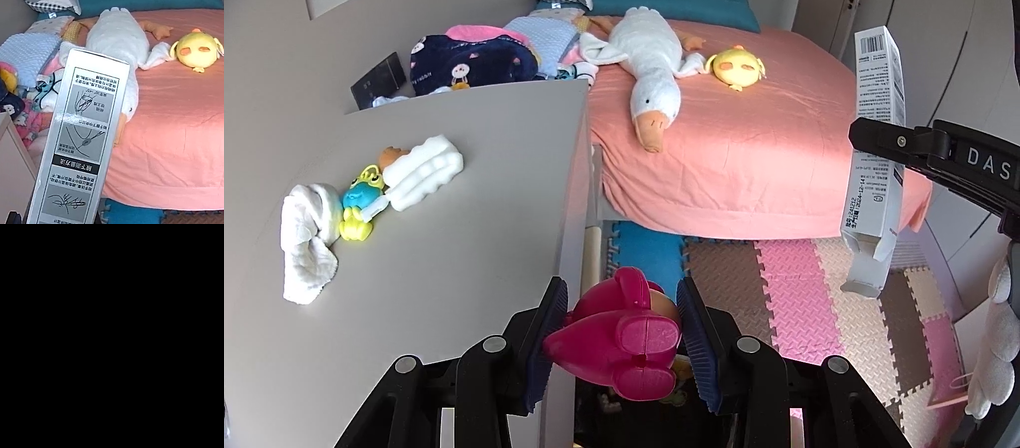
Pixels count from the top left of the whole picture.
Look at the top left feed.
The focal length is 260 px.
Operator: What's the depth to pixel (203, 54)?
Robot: 0.968 metres.
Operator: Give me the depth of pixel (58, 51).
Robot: 1.113 metres.
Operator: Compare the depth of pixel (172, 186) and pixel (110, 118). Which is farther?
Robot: Pixel (172, 186).
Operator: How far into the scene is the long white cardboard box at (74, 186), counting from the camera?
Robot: 0.094 metres.
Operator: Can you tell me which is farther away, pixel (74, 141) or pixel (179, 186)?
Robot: Pixel (179, 186).
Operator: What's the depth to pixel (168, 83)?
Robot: 0.939 metres.
